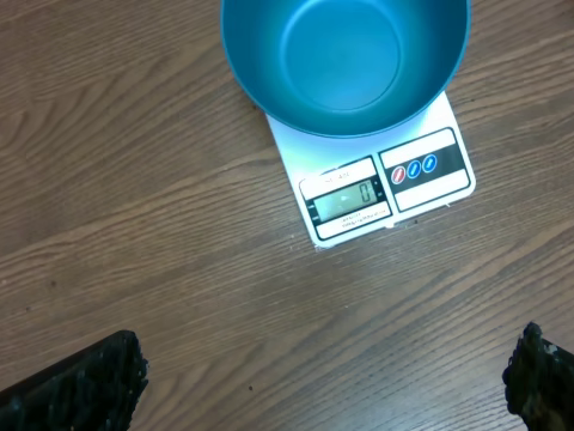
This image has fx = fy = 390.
(1) Shift needed to aim at the teal-blue bowl @ 344,54, excluding any forward motion?
Solution: right 0.4 inches / up 2.0 inches
(2) For the next grasp on the white scale @ 386,187, shift left or shift right?
Solution: right
(3) fingertips to the teal-blue bowl @ 344,54, forward component along the gripper's pointing direction only?
Solution: 11.2 inches
(4) How far away does the white scale @ 386,187 sit from the point where this was shot?
Solution: 13.3 inches
